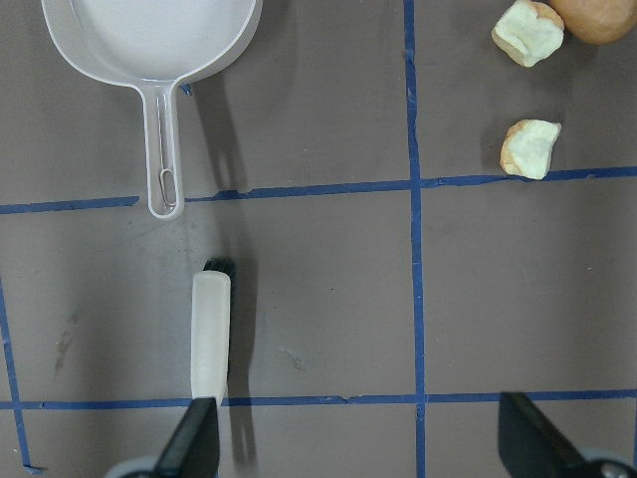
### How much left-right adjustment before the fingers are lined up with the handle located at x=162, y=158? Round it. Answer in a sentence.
That's 16 cm to the left.

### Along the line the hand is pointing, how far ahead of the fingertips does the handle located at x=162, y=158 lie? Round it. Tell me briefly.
Roughly 28 cm ahead of the tips.

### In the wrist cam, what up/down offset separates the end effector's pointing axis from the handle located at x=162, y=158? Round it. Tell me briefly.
Approximately 10 cm up.

